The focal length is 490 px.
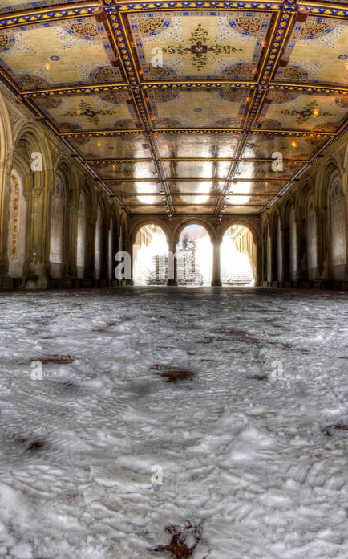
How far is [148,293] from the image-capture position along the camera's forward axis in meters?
12.1

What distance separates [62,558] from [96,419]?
688 millimetres

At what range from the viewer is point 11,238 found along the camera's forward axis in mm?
15257

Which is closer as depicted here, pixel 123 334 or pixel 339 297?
pixel 123 334

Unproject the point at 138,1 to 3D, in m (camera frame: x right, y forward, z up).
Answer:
(-0.69, 9.45, 5.20)

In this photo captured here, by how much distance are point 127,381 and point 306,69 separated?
11.6m

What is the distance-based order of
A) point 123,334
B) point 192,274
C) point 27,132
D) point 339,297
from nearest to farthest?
point 123,334, point 339,297, point 27,132, point 192,274

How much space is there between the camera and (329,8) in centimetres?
955

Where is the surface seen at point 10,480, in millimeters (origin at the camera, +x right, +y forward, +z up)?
(-354, 1020, -434)

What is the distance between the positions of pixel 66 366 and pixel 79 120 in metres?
13.7

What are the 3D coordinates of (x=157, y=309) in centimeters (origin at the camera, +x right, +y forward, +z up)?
(-19, 555, -35)

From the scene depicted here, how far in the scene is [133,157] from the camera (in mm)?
18282

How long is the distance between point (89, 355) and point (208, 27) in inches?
378

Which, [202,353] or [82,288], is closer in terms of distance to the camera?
[202,353]

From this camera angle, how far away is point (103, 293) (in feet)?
37.9

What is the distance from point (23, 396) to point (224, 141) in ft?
51.6

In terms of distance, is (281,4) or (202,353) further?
(281,4)

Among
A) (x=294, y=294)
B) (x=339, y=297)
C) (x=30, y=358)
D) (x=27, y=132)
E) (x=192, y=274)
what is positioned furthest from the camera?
(x=192, y=274)

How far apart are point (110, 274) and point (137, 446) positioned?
24739mm

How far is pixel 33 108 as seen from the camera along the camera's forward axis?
538 inches

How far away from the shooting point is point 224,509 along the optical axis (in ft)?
3.04

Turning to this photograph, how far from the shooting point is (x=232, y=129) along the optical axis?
50.6 ft

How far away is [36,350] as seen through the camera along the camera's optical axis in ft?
8.30
